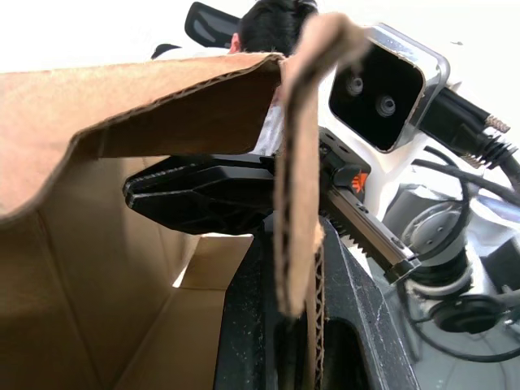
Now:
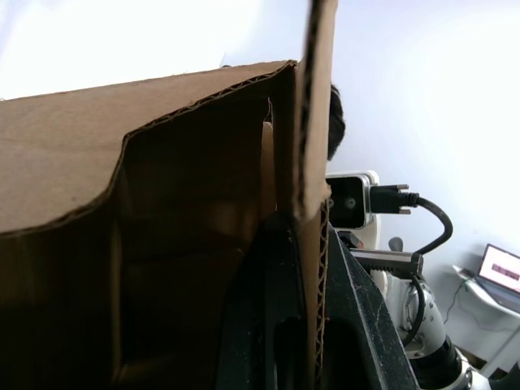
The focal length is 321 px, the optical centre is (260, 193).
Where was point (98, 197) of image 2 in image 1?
on the gripper
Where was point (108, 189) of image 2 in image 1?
on the gripper
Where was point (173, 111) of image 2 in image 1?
on the gripper
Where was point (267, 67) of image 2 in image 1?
on the gripper
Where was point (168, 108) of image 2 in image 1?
on the gripper
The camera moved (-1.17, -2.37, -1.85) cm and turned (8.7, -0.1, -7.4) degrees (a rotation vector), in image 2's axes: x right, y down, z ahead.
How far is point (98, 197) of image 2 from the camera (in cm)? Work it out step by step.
In image 1: it moves with the camera, so can't triangulate
Estimated depth ≈ 5.2 cm
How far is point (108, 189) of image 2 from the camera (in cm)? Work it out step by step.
In image 1: it moves with the camera, so can't triangulate
Estimated depth ≈ 5.3 cm
